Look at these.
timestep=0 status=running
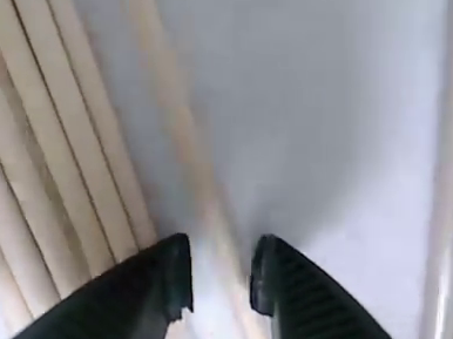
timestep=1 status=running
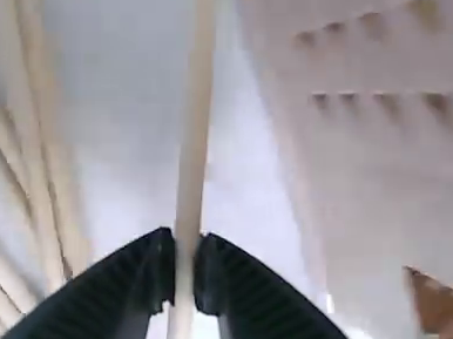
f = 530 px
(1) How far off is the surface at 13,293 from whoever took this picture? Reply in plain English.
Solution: The depth is 16.8cm.
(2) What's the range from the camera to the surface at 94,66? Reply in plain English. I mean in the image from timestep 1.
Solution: Depth: 14.9cm.
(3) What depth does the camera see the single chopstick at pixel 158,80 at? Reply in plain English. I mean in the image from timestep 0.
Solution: The camera is 12.9cm from the single chopstick at pixel 158,80.
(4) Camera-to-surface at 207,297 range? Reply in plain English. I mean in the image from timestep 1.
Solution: Its depth is about 12.0cm.
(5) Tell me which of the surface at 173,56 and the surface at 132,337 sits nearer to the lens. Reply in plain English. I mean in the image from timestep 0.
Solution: Closer: the surface at 132,337
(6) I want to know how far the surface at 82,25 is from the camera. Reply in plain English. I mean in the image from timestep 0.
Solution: 12.0cm or so.
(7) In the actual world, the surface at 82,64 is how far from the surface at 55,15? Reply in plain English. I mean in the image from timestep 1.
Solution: 1.5cm
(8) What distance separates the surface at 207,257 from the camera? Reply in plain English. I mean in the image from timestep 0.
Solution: Depth: 14.9cm.
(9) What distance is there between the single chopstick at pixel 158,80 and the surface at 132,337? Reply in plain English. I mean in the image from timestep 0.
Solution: approx 6.2cm
